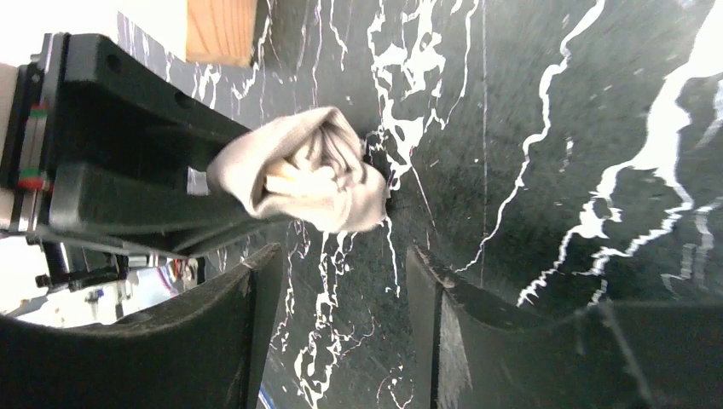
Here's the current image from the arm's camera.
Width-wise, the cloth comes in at 5 centimetres.
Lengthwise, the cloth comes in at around 9 centimetres.
